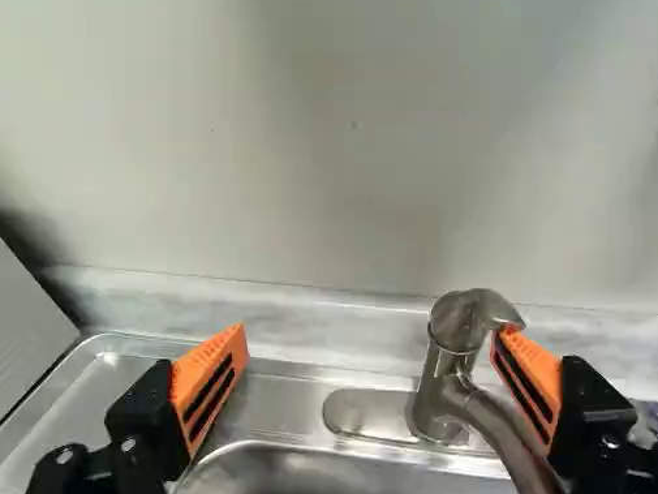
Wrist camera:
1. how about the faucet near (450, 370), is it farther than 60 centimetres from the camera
No.
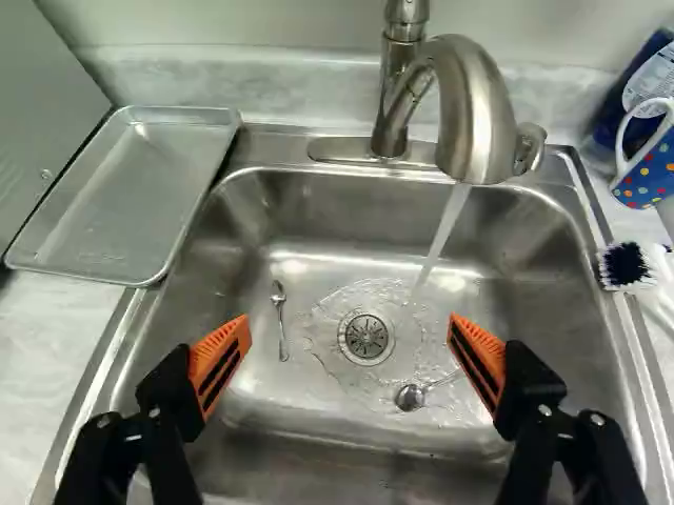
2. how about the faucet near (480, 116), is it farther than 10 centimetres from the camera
Yes.
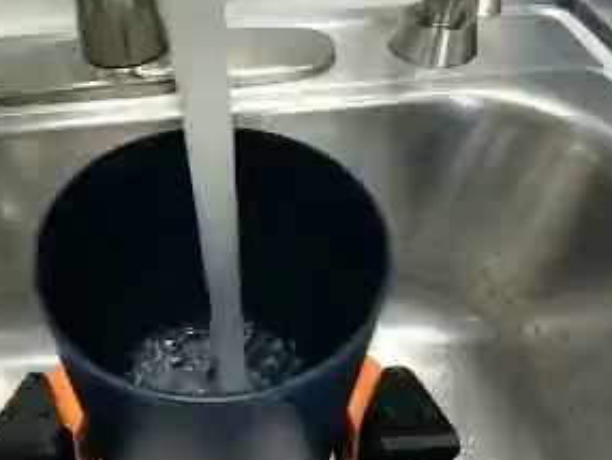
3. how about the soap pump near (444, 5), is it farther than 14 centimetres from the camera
Yes.
